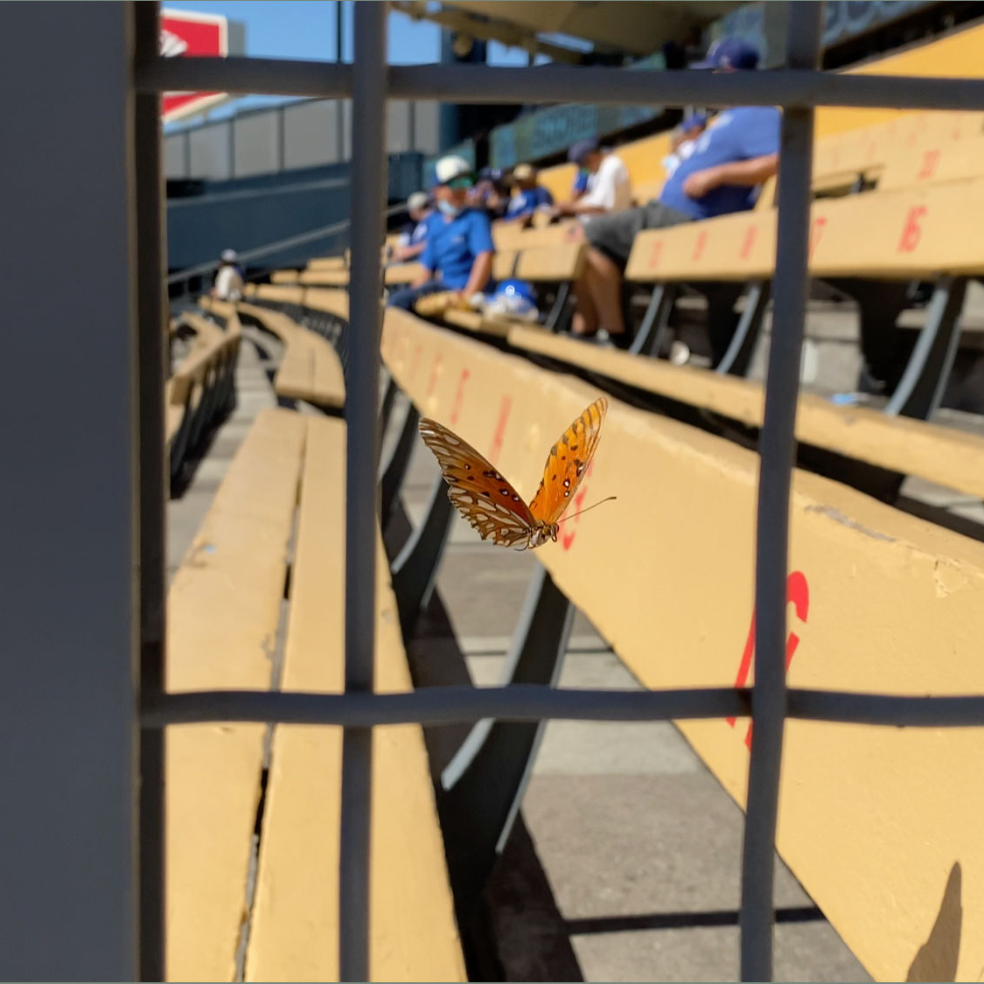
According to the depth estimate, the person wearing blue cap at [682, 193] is 4.75 metres from the camera.
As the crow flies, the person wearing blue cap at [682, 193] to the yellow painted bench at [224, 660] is 2.81 metres.
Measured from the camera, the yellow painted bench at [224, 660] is 2.51 metres away.
